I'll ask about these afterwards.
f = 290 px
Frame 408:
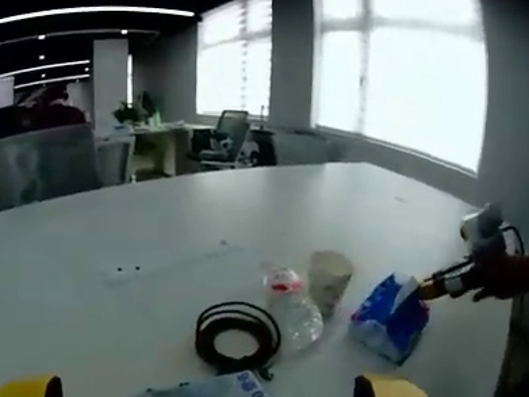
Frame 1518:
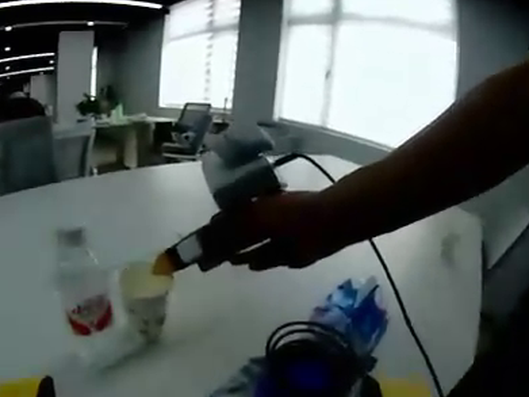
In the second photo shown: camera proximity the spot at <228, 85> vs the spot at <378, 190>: The spot at <378, 190>.
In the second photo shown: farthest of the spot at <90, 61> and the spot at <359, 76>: The spot at <90, 61>.
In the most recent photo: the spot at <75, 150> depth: 1.13m.
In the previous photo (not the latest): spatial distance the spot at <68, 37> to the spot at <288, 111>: 4.42m.
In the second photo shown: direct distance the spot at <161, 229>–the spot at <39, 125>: 0.82m.
